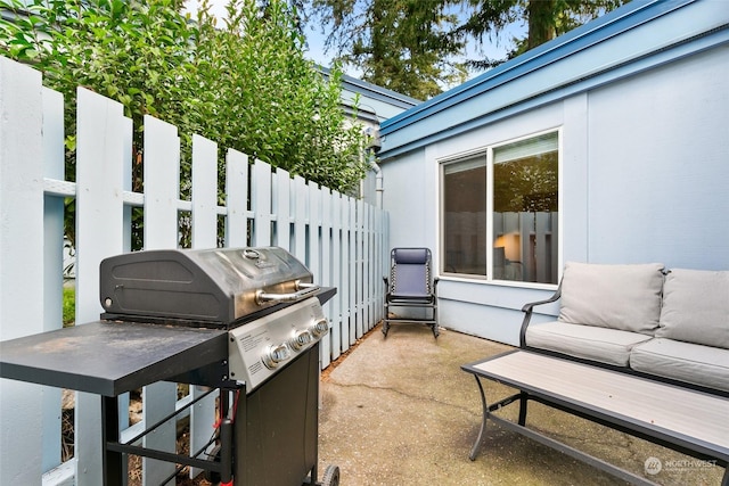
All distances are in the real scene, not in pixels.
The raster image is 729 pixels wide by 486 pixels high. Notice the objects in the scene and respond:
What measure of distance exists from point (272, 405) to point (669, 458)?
2281 mm

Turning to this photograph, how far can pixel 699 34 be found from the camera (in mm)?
2670

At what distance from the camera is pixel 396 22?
6523mm

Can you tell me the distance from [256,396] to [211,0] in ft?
7.98

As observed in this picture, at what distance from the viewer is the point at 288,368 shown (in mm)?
1202

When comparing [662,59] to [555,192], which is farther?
[555,192]

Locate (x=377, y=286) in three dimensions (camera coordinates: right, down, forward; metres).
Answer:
(0.19, 0.63, 4.95)

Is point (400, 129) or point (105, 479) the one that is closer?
point (105, 479)

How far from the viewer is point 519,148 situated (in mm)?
3975

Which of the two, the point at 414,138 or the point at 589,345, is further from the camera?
the point at 414,138

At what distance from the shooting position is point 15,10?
151cm

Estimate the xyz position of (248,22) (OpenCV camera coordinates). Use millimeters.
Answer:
(-863, -1650, 2537)

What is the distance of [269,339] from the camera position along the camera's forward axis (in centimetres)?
101

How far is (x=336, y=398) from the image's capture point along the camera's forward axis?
2.62 metres

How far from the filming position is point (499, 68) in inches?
157

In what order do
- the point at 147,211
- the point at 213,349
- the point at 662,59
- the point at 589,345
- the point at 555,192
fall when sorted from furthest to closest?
1. the point at 555,192
2. the point at 662,59
3. the point at 589,345
4. the point at 147,211
5. the point at 213,349

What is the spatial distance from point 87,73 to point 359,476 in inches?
92.0

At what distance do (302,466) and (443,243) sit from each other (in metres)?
3.87

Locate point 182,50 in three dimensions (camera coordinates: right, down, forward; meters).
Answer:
(-1.03, -1.09, 1.92)

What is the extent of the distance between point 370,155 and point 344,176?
154 centimetres

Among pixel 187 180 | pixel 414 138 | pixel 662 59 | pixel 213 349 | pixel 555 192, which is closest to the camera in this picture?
pixel 213 349

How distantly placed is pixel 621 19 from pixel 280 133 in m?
3.21

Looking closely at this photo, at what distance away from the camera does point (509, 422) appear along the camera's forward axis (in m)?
1.87
